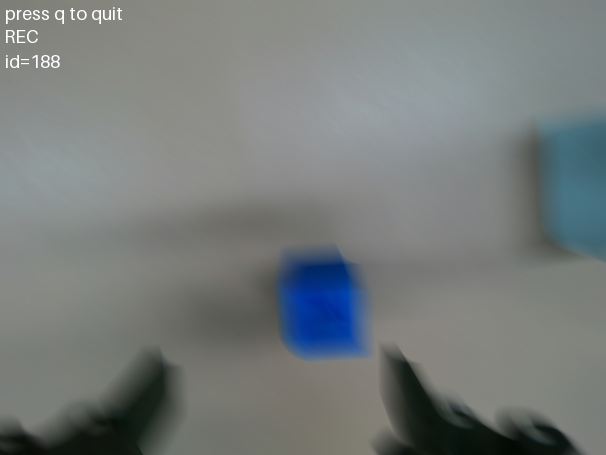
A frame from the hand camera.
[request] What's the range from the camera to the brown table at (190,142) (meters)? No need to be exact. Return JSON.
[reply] {"result_m": 0.28}
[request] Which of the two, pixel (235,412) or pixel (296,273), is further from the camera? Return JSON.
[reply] {"result": "pixel (235,412)"}
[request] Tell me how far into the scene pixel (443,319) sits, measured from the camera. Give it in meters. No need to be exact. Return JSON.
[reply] {"result_m": 0.30}
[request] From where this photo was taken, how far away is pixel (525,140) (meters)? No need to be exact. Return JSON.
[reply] {"result_m": 0.27}
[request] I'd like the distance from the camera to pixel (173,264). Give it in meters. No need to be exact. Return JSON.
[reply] {"result_m": 0.29}
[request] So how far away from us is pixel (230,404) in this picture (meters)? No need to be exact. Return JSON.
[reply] {"result_m": 0.31}
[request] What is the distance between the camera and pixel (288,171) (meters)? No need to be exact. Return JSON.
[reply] {"result_m": 0.28}
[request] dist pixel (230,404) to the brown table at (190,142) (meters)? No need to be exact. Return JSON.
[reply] {"result_m": 0.22}
